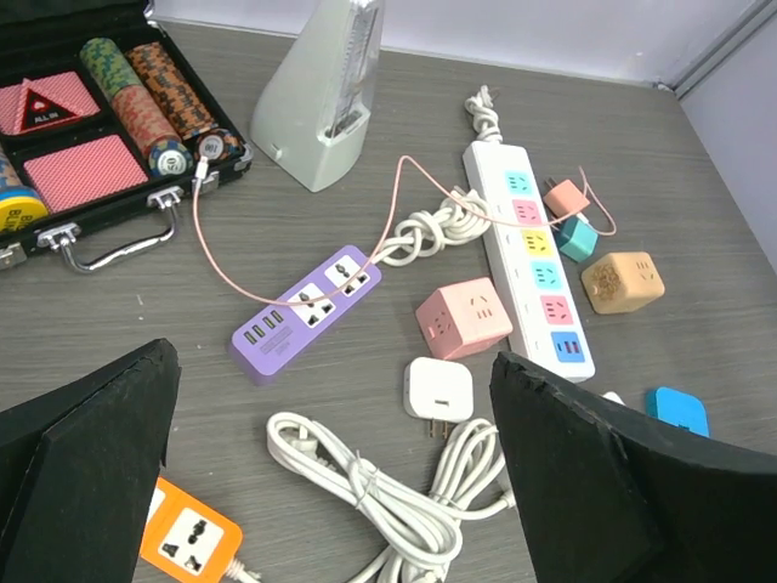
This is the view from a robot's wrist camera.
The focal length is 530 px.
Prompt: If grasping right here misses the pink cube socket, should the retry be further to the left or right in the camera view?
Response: right

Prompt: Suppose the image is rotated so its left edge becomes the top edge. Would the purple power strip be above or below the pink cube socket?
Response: above

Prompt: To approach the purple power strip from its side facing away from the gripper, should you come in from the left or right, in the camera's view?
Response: left

